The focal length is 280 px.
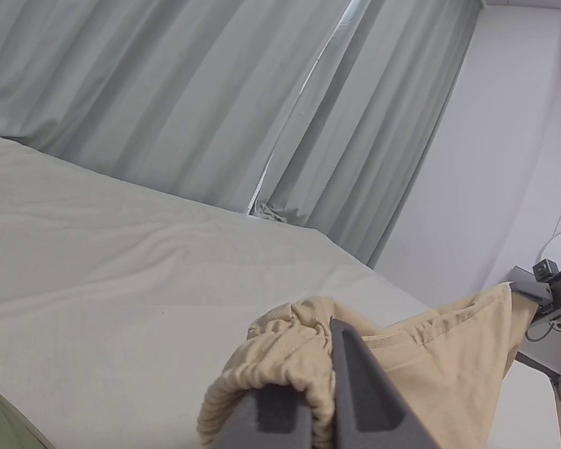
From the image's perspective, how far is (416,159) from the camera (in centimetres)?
200.4

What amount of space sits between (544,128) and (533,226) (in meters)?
0.876

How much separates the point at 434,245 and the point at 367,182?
2.614ft

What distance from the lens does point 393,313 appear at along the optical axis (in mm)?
925

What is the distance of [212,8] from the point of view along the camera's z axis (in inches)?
33.47

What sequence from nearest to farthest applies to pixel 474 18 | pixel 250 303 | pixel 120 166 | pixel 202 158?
1. pixel 250 303
2. pixel 120 166
3. pixel 202 158
4. pixel 474 18

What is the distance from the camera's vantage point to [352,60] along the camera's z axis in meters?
1.266

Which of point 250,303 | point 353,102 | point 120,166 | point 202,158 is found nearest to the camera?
point 250,303

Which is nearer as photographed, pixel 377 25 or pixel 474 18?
pixel 377 25

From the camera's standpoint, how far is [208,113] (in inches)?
41.99

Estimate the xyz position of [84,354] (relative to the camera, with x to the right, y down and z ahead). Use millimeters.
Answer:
(-256, 175, 316)

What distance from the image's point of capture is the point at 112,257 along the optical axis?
539mm

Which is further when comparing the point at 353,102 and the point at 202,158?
the point at 353,102

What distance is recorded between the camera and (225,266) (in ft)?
2.487

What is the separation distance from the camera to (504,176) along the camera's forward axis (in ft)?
5.511

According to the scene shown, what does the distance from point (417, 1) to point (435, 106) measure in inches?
32.96

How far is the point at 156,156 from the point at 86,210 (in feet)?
1.517

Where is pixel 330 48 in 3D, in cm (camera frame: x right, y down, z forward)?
(23.5, -87.3, 120.3)

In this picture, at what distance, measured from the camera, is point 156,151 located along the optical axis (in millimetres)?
1037

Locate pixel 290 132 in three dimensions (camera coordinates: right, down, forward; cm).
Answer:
(4.5, -45.2, 132.2)

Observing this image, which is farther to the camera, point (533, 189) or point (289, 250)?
point (533, 189)

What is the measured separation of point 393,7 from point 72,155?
5.745 ft

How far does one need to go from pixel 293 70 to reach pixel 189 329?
1142 millimetres
